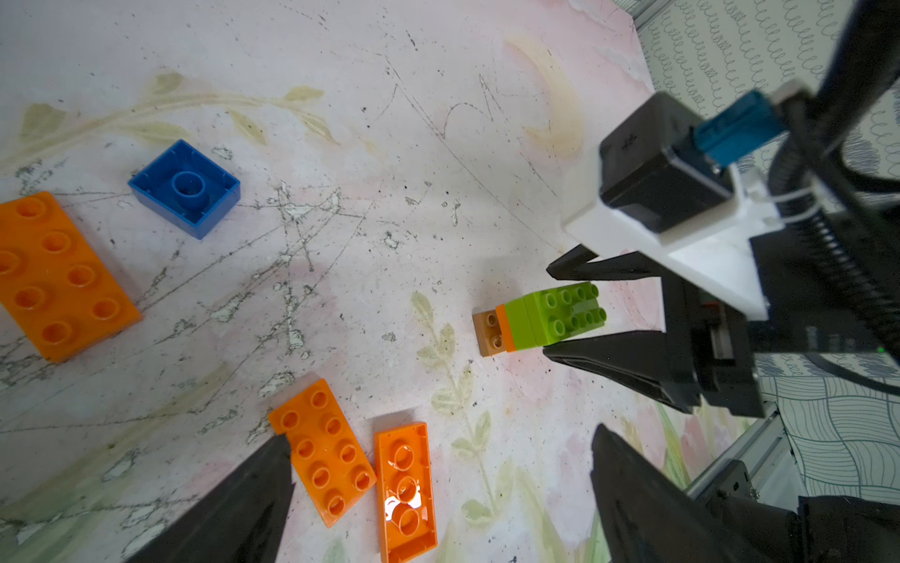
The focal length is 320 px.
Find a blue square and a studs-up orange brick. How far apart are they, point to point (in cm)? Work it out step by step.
Blue square: pixel (183, 186), depth ≈ 15.9 cm
Studs-up orange brick: pixel (329, 460), depth ≈ 16.9 cm
Difference in the image plane ≈ 15.2 cm
Depth difference = 16.9 - 15.9 = 1.0 cm
Straight-line distance = sqrt(difference in the image plane^2 + depth difference^2) = sqrt(15.2^2 + 1.0^2) = 15.2 cm
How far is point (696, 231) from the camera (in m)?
0.110
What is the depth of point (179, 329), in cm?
15.7
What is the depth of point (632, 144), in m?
0.105
